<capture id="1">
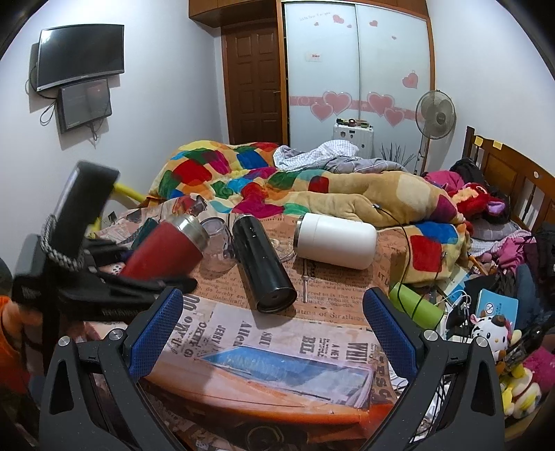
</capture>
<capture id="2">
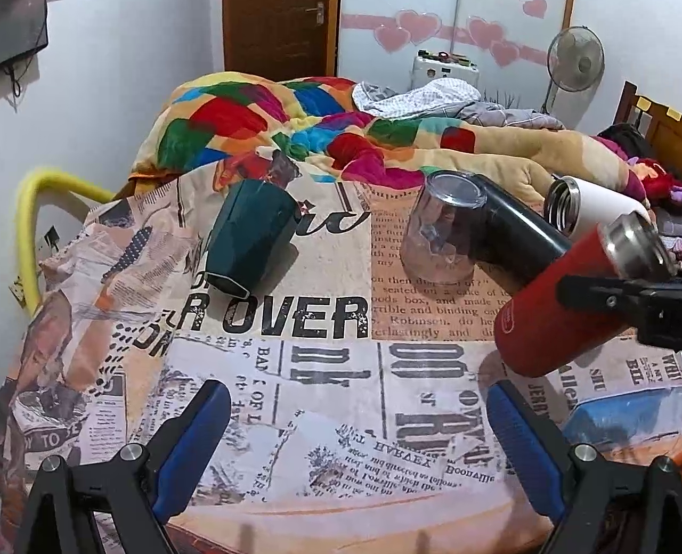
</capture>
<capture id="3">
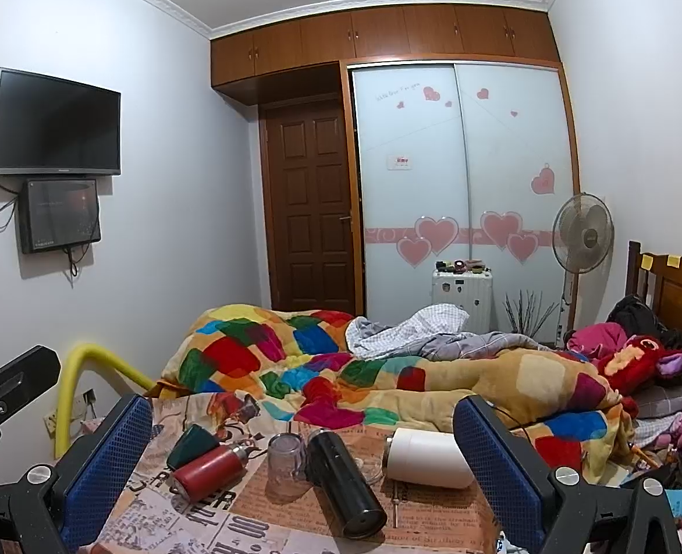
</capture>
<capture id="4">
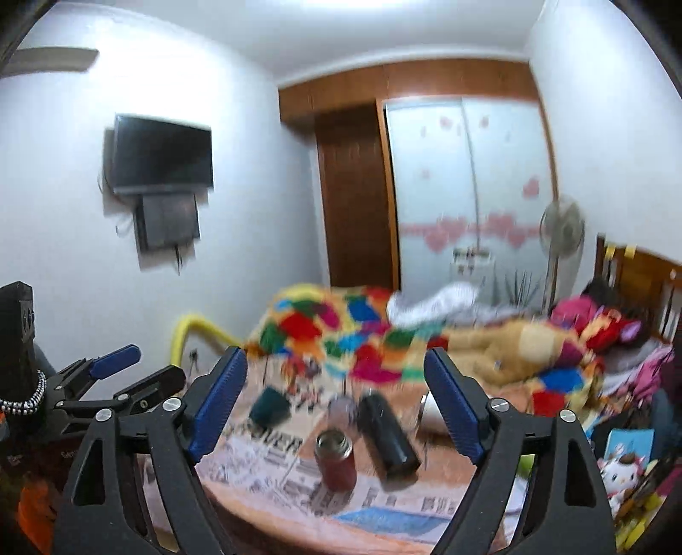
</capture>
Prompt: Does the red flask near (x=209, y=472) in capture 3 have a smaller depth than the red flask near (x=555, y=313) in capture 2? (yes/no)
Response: No

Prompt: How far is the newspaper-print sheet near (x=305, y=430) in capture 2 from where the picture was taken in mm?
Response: 196 millimeters

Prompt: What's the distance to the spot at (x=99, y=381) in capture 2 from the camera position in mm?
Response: 280 millimeters

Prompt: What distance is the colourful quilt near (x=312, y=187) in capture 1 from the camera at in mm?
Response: 801 millimeters

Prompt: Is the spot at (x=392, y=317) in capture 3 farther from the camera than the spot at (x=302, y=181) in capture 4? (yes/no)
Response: No

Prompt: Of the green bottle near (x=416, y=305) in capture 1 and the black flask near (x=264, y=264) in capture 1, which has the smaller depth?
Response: The black flask

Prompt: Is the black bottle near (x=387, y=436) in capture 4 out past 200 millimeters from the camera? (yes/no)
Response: Yes

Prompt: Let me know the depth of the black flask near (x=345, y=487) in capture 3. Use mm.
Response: 419 millimeters

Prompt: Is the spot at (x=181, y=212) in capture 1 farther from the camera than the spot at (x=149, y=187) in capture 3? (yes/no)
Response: No

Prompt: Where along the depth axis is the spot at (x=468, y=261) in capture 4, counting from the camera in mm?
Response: 1756 millimeters

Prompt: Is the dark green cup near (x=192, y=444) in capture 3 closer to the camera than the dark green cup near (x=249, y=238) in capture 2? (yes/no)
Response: No

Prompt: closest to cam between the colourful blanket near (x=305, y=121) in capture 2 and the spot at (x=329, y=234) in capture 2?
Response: The spot at (x=329, y=234) in capture 2

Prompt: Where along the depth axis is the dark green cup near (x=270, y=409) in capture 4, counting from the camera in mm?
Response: 504 millimeters

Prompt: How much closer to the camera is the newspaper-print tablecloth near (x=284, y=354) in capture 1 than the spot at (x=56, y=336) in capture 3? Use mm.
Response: 873 millimeters

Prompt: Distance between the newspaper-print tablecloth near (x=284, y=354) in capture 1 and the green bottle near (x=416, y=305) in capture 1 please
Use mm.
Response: 355 millimeters

